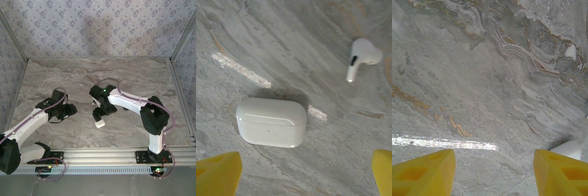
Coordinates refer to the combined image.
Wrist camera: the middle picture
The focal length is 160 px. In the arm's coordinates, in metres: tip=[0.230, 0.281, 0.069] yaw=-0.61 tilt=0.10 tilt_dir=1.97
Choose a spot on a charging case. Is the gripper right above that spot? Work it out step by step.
Charging case: at (271, 121)
Going straight down, the gripper lands at: (311, 113)
Gap right in the picture ≈ -0.031 m
Gap up in the picture ≈ 0.002 m
Picture right, in the arm's axes = (cos(yaw), sin(yaw)) = (cos(-0.61), sin(-0.61)) = (0.820, -0.573)
Picture up, in the arm's axes = (-sin(yaw), cos(yaw)) = (0.573, 0.820)
Move = gap right × picture right + gap up × picture up = -0.031 × (0.820, -0.573) + 0.002 × (0.573, 0.820) = (-0.024, 0.019) m
Goal = tip + move = (0.230, 0.281) + (-0.024, 0.019) = (0.206, 0.300) m
Length of the move = √((-0.024)² + 0.019²) = 0.031 m
Lined up (within 0.02 m)? 0.031 ≥ 0.02, so no
